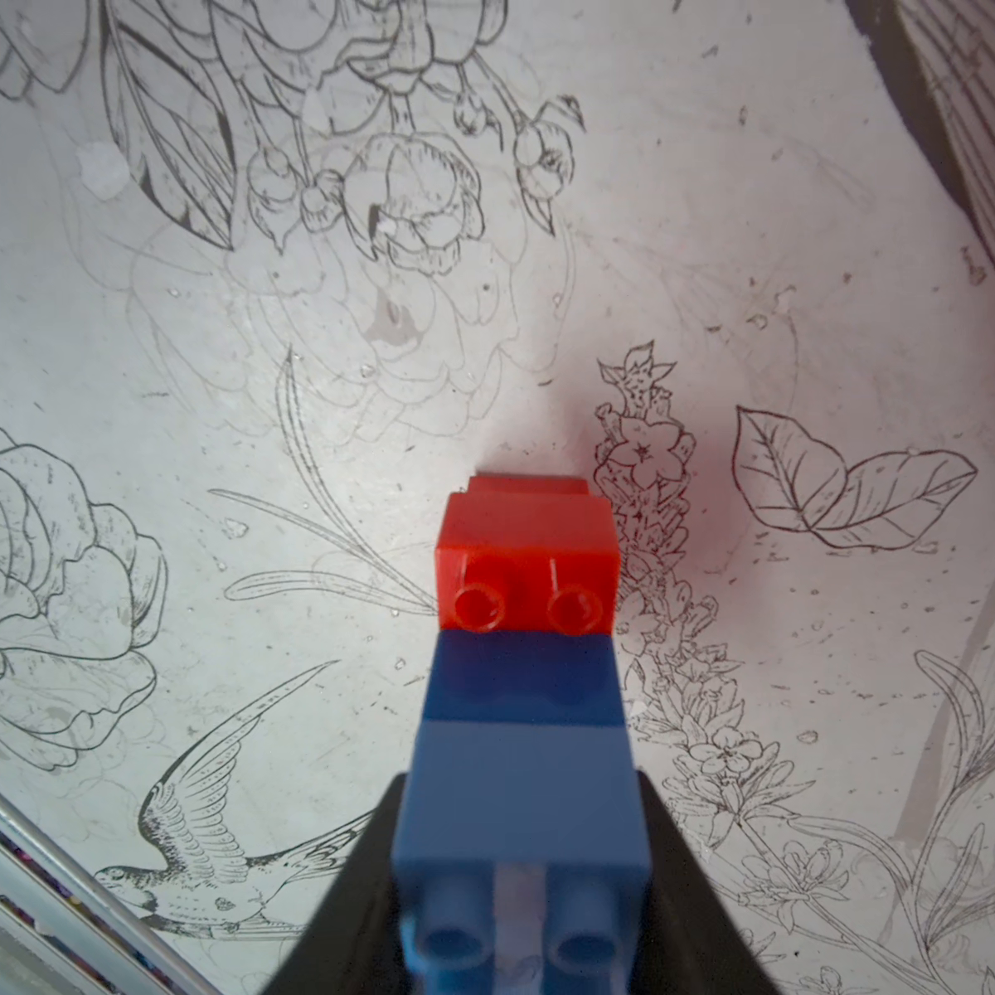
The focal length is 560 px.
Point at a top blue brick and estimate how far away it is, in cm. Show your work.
Position in the image: (540, 678)
Edges: (431, 674), (618, 680)
Apparent span = sqrt((618 - 431)**2 + (680 - 674)**2) = 187 px
Physical span ~ 3.1 cm
Depth = focal length * physical span / apparent span = 560 * 3.1 / 187 = 9.3 cm
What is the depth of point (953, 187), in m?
0.123
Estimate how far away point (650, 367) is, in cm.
14.1
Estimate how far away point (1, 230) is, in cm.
13.5
